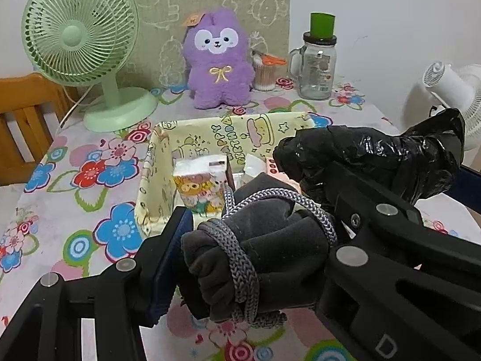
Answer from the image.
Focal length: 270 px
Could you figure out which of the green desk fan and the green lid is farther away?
the green lid
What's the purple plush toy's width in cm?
12.4 cm
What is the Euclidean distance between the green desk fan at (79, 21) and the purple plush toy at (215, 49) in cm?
27.9 cm
